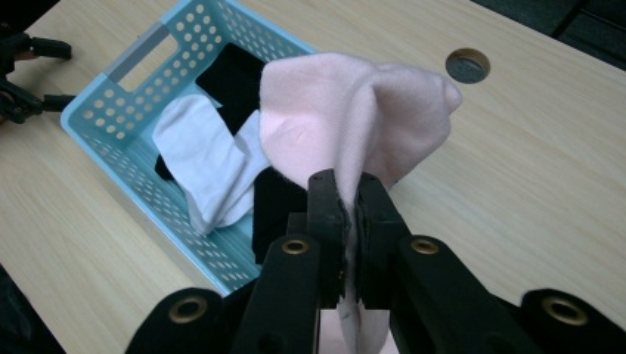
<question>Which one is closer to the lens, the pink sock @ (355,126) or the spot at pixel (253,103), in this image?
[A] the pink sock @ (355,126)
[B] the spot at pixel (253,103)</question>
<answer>A</answer>
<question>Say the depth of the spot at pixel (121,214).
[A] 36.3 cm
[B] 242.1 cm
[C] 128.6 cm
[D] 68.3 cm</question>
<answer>A</answer>
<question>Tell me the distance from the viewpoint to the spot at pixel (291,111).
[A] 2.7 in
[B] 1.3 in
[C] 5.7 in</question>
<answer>C</answer>
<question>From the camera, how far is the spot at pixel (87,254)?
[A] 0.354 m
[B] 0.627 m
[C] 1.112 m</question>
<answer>A</answer>
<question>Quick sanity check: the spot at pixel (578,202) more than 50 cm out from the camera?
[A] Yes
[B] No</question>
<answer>B</answer>
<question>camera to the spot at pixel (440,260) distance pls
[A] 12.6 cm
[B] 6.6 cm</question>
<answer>B</answer>
